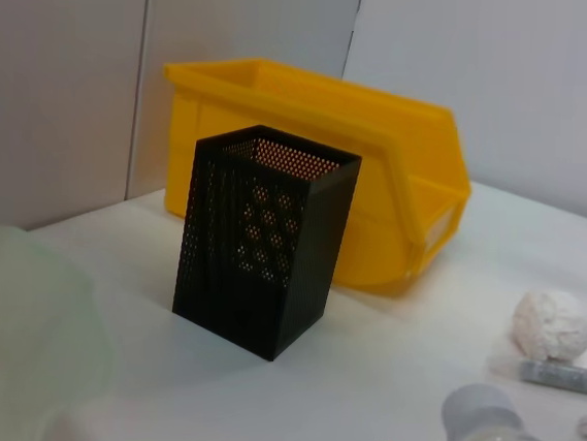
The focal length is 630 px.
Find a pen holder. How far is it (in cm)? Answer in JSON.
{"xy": [262, 240], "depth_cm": 33.2}
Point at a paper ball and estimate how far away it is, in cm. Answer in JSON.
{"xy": [550, 323], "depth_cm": 38.6}
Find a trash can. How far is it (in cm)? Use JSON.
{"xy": [380, 192], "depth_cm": 40.7}
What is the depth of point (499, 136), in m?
0.77
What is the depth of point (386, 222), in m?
0.41
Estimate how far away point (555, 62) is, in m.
0.72
